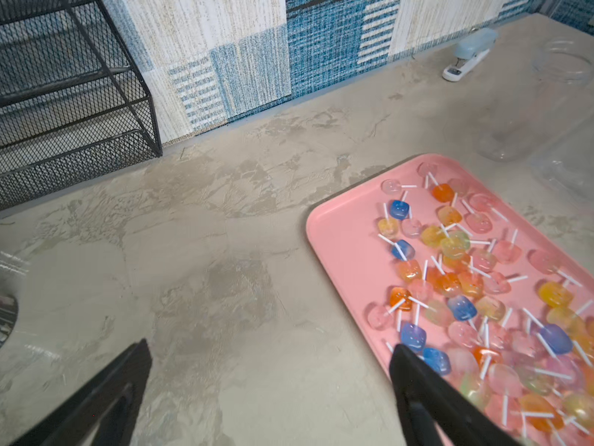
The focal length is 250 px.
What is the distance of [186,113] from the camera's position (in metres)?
0.410

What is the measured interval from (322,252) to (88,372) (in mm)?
280

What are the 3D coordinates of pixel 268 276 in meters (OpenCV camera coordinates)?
(-0.035, 0.058, 0.292)

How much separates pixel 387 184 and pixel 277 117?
217 mm

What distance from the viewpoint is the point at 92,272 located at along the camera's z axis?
0.298 metres

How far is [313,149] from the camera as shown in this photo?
390mm

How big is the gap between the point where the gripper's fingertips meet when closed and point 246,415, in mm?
181

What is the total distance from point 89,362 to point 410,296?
0.348m

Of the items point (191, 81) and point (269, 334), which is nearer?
point (269, 334)

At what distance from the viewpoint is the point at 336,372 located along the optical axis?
9.67 inches

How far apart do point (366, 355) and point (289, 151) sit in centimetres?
27.6

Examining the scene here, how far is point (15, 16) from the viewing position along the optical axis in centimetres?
20.9

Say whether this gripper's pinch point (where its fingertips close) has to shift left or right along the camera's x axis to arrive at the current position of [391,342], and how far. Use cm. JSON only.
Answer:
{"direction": "right", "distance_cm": 10.0}

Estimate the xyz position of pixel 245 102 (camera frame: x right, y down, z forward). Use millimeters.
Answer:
(-95, -208, 446)

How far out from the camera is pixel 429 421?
0.280 feet

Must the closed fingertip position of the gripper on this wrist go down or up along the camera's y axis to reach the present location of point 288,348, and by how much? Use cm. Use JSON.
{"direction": "down", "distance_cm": 7.0}

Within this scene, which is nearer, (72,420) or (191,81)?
(72,420)

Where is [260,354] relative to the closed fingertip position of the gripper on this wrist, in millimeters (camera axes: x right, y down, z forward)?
(-28, 76, 157)

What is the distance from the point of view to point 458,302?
10.59 inches

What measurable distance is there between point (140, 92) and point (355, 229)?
13.54 inches

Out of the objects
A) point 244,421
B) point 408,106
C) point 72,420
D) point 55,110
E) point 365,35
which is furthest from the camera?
point 365,35

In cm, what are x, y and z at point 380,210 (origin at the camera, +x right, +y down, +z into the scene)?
(10.3, -1.5, 32.8)

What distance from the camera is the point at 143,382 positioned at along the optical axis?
0.088 m

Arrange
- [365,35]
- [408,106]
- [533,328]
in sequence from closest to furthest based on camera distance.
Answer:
[533,328] → [408,106] → [365,35]

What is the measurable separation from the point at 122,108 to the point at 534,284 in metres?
0.533

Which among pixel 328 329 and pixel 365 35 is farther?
pixel 365 35

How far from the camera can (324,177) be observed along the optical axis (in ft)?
1.190
